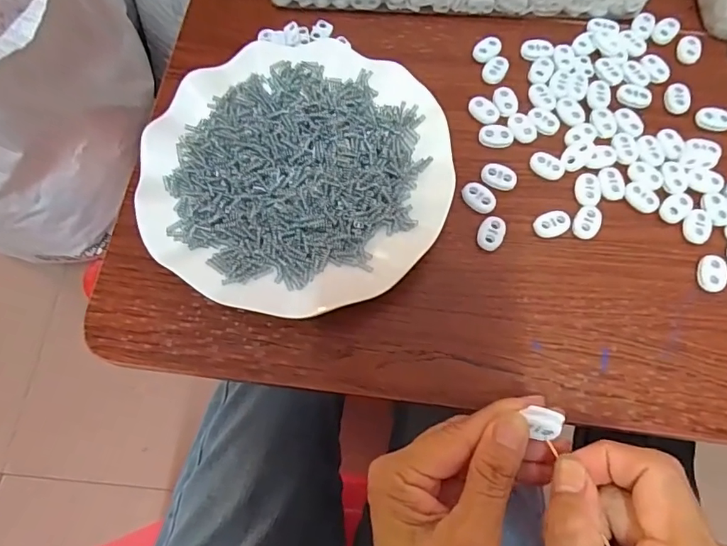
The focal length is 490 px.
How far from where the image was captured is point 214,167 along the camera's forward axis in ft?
0.996

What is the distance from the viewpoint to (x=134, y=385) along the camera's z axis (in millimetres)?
1057

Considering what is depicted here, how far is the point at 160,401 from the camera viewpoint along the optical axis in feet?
3.674

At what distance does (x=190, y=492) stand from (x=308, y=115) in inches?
10.80

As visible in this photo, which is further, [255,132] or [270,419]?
[270,419]

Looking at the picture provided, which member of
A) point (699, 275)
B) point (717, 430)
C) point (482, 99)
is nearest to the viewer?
point (717, 430)

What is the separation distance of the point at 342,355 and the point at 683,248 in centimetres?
22.0

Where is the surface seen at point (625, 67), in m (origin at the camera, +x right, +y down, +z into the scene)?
(0.184, -0.144, 0.346)

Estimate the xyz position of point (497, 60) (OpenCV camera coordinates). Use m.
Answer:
(0.095, -0.151, 0.348)

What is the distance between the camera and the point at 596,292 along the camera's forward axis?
0.296m

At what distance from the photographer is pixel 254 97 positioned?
12.61 inches

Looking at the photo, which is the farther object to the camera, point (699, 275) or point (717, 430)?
point (699, 275)

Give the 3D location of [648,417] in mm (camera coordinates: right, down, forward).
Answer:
(156, 79, 270)

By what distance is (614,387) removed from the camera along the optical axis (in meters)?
0.276

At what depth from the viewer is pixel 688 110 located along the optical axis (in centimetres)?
33.4

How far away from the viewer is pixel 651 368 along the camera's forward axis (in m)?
0.280

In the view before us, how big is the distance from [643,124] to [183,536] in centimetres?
41.9

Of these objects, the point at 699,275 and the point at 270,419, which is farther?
the point at 270,419

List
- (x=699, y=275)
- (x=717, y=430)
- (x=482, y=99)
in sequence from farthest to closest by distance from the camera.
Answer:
(x=482, y=99), (x=699, y=275), (x=717, y=430)

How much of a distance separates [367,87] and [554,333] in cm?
19.5

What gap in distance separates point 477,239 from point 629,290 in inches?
3.77

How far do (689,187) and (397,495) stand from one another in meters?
0.263

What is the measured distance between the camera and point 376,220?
0.293m
